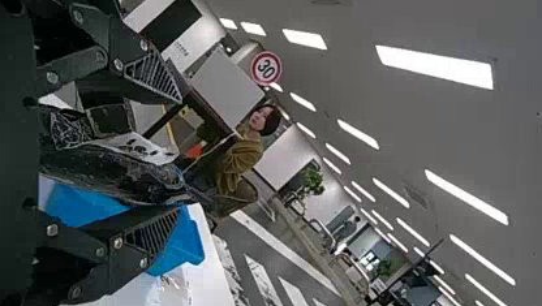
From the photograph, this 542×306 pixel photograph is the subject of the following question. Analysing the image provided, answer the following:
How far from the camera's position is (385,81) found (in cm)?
354.4

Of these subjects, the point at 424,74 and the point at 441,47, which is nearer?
the point at 441,47

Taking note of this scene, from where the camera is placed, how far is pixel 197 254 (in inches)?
18.42

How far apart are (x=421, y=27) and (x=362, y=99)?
192.8 cm

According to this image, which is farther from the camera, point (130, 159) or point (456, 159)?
point (456, 159)

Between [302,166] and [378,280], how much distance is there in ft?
11.290

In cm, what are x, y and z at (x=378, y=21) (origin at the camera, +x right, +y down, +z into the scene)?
(109.6, -134.2, 284.5)

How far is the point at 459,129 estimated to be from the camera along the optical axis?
3038mm

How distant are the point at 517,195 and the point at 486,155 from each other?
1.918ft

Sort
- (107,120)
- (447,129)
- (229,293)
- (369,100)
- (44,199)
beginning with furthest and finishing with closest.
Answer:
(369,100)
(447,129)
(229,293)
(44,199)
(107,120)

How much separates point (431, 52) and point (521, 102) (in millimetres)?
818

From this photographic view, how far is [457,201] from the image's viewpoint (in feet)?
14.098

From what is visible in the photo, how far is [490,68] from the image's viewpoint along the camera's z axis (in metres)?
2.083

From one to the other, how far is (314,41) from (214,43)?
12.046 feet

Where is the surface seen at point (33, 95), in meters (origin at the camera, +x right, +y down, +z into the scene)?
(-0.076, -0.018, 0.091)

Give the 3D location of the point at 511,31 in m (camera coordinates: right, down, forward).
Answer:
(1.627, -0.821, 1.874)

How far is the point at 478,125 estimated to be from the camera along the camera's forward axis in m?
2.751

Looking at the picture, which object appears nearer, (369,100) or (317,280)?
(369,100)

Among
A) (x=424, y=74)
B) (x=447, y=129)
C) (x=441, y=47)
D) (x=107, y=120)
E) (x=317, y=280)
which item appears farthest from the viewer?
(x=317, y=280)

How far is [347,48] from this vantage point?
12.141 ft

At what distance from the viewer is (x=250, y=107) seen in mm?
1402

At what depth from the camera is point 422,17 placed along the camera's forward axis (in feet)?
7.784

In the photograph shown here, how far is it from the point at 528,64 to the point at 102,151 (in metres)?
2.655
